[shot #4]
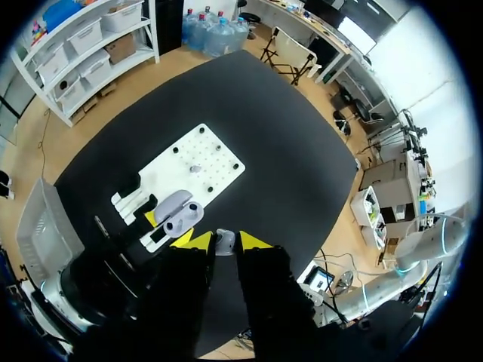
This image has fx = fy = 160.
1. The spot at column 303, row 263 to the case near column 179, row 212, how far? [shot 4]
~383 millimeters
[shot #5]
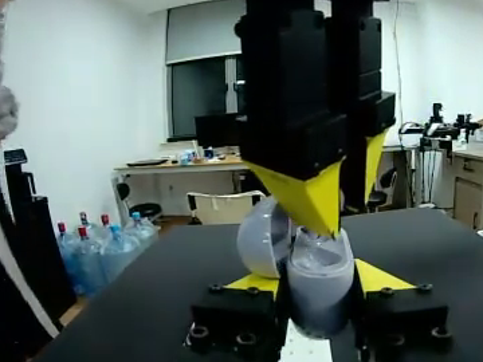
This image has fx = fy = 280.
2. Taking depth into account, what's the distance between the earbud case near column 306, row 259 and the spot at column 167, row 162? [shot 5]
That's roughly 2647 millimeters.
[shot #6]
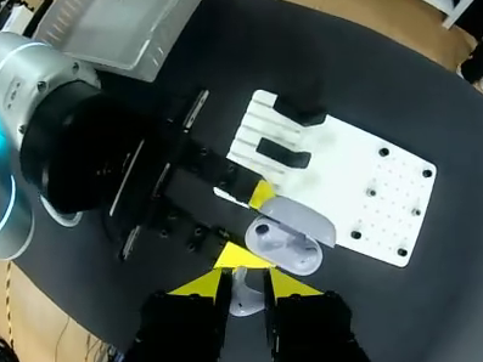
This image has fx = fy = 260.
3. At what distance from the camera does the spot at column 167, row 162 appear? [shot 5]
The depth is 2628 millimeters.
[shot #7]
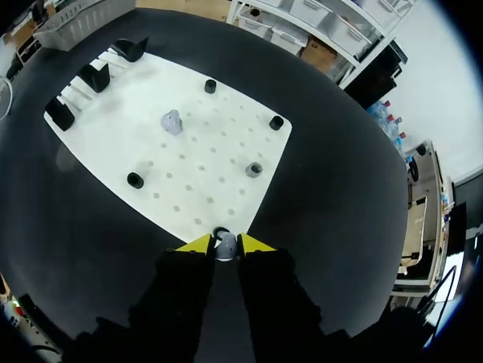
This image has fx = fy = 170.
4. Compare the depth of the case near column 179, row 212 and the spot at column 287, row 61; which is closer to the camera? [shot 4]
Going with the case near column 179, row 212.
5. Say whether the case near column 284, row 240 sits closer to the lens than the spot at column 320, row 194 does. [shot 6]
Yes.
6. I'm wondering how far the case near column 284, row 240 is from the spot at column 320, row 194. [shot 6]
Roughly 191 millimeters in a straight line.
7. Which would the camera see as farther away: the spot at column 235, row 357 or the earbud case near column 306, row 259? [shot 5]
Looks like the earbud case near column 306, row 259.
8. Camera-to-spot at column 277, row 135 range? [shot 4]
Approximately 431 millimeters.
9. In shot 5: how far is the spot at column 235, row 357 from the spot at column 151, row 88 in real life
Roughly 3458 millimeters in a straight line.
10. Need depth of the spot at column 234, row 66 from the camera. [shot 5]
I'd estimate 2986 millimeters.
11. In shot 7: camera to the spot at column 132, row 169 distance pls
123 millimeters, roughly.
